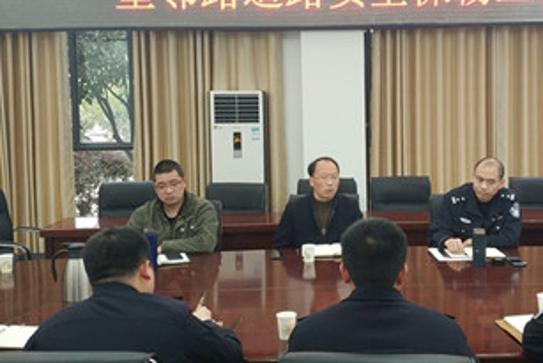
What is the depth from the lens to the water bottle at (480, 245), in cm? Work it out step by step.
Opposite edges: (479, 228), (479, 266)
Actual size across the view: about 18.6 cm
Apparent size = 266 - 228 = 38 px
Focal length: about 830 px
Distance from the camera = focal length * actual size / apparent size = 830 * 18.6 / 38 = 406.3 cm
